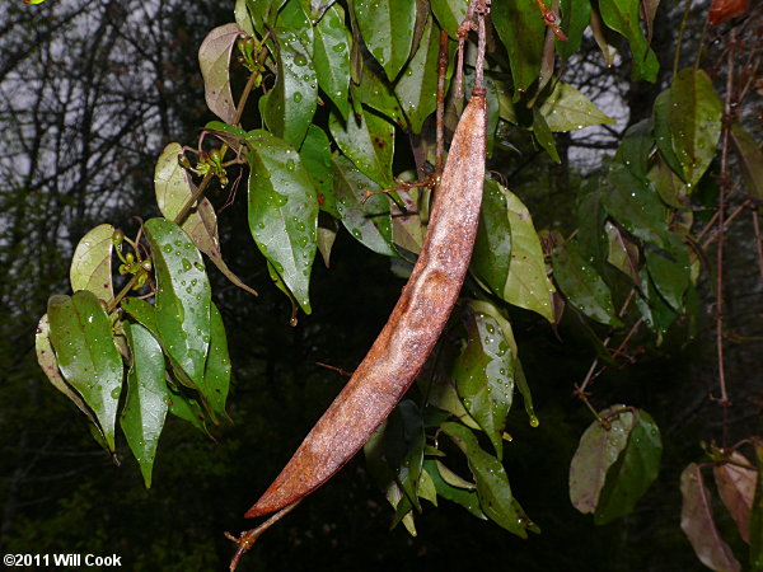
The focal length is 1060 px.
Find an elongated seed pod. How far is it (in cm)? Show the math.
Pixel: (402, 324)
Opposite edges: (272, 511), (482, 92)
Apparent size = sqrt((482 - 272)^2 + (511 - 92)^2) = 469 px
Physical size ≈ 14.9 cm
Distance from the camera = focal length * physical size / apparent size = 1060 * 14.9 / 469 = 33.7 cm
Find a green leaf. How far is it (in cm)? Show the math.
Pixel: (282, 211)
Opposite edges: (266, 131), (305, 313)
Apparent size = sqrt((305 - 266)^2 + (313 - 131)^2) = 186 px
Physical size ≈ 7.4 cm
Distance from the camera = focal length * physical size / apparent size = 1060 * 7.4 / 186 = 42.2 cm
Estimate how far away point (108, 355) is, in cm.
41.6
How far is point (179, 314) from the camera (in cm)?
41.6
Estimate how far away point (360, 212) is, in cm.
49.8
